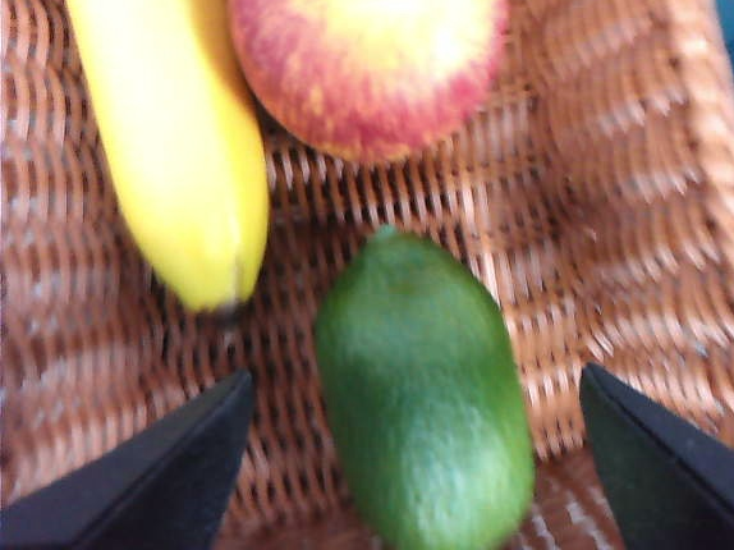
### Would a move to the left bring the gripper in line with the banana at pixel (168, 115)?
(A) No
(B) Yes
(B) Yes

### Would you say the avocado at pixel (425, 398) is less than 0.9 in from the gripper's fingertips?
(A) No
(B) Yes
(B) Yes

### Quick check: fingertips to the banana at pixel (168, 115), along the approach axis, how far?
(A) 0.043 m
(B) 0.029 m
(A) 0.043 m

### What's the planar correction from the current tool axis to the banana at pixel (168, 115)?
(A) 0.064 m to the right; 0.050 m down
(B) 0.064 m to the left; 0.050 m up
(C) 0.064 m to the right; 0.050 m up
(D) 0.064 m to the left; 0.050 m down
(B) 0.064 m to the left; 0.050 m up

